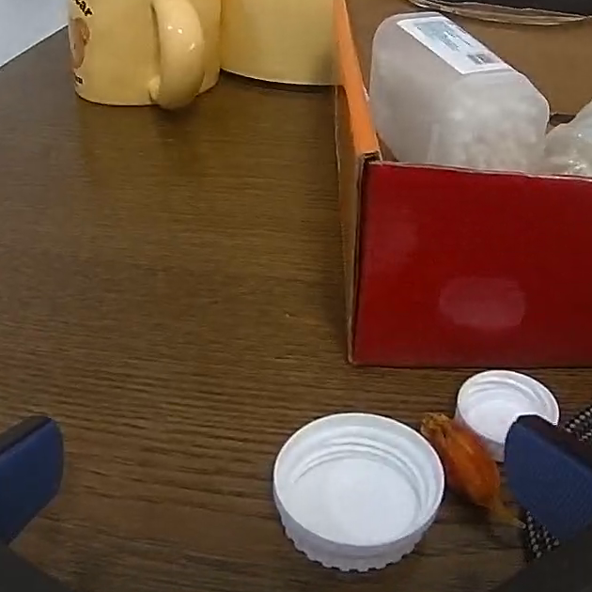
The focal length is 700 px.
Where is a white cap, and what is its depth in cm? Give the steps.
Location: (360, 484)
Opposite edges: (273, 492), (443, 492)
Apparent size = 443 - 273 = 170 px
Real size ≈ 4.0 cm
Depth = focal length * real size / apparent size = 700 * 4.0 / 170 = 16.5 cm
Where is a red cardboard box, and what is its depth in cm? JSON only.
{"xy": [464, 268], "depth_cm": 19.1}
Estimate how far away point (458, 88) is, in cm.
25.6
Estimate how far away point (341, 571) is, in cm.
15.5
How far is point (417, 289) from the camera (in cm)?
19.7
